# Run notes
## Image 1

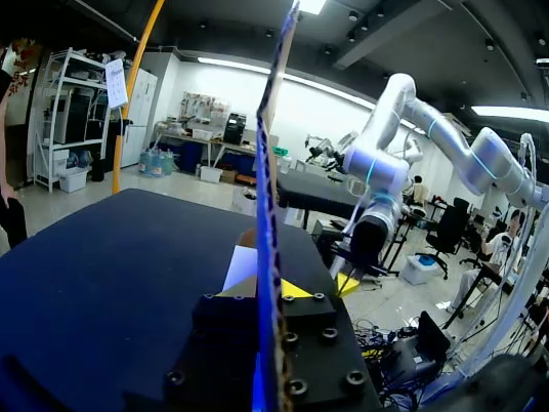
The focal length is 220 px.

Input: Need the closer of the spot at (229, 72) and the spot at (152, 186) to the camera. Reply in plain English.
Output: The spot at (152, 186), by the look of it.
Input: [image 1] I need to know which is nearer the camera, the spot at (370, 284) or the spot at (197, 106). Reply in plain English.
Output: The spot at (370, 284), by the look of it.
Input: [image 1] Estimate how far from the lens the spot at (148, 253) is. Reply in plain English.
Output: The spot at (148, 253) sits about 1.2ft away.
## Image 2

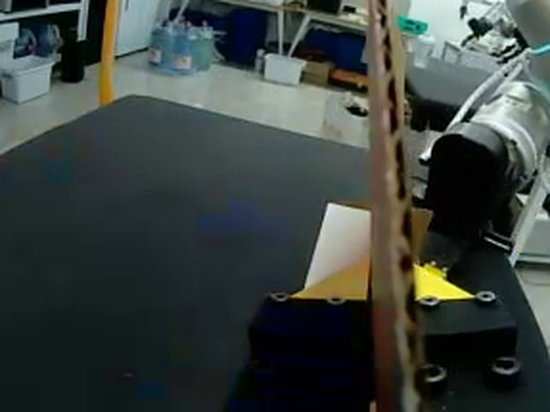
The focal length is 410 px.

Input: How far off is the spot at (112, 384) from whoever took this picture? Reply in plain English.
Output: Around 0.9ft.
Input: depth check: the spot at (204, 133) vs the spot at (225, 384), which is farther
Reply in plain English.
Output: It would be the spot at (204, 133).
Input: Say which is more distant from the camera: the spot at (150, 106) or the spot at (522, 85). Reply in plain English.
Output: The farther one is the spot at (150, 106).
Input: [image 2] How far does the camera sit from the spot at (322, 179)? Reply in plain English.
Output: Roughly 1.9ft.
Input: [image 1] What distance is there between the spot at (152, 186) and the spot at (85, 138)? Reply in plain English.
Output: 4.4ft or so.
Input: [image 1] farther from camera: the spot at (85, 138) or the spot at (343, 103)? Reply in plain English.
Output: The spot at (343, 103) sits farther back.
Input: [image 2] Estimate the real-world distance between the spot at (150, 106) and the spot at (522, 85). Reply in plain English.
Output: Estimated: 2.1ft.
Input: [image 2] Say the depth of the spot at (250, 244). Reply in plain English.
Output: The camera is 1.4ft from the spot at (250, 244).
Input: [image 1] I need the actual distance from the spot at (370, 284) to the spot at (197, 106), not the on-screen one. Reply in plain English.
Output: About 15.8ft apart.
